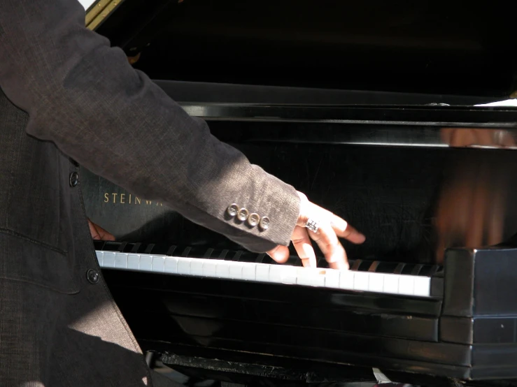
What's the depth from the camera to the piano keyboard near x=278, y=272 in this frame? It's roughly 1.513 meters from the lens.
